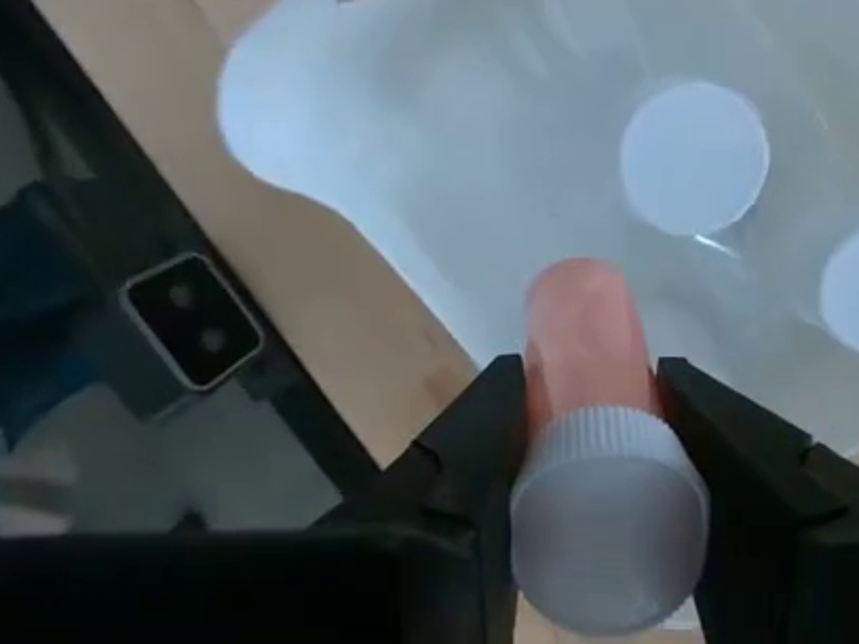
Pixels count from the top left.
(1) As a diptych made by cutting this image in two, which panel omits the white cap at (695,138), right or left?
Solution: Left.
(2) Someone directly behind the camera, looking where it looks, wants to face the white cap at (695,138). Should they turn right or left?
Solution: Right.
